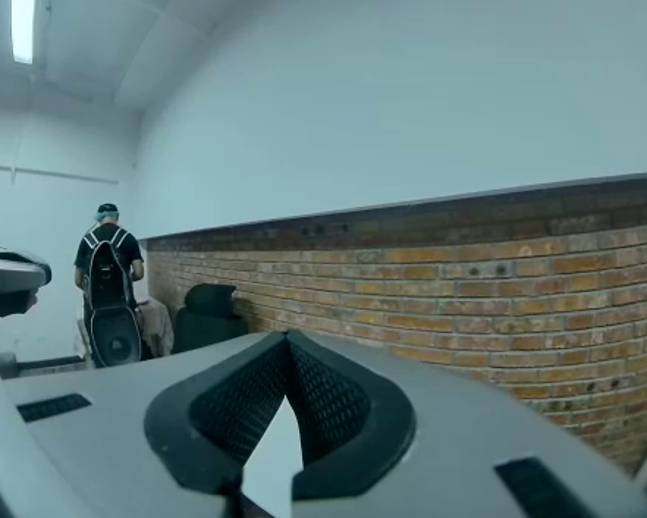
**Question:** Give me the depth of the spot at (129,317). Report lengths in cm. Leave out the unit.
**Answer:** 127.0

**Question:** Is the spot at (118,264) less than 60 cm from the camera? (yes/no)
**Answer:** no

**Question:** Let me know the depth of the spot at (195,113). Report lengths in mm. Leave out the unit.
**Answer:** 1189

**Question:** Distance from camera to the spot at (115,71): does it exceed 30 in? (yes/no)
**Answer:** yes

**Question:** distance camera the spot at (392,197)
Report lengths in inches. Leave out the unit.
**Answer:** 25.5

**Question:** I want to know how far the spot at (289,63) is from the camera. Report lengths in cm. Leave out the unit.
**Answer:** 76.7

